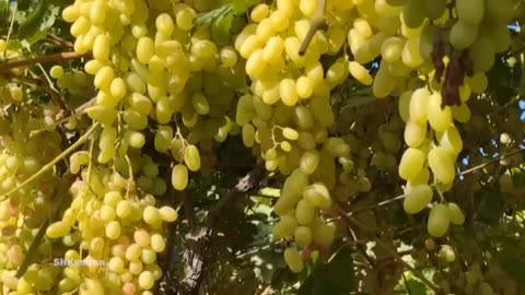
- depth to the green leaf located at 222,28 (cm): 135
- depth to point 107,169 (cm): 144
- depth to point 3,126 (cm): 152
- depth to point 423,122 (cm): 114
- depth to point 11,142 (cm): 152
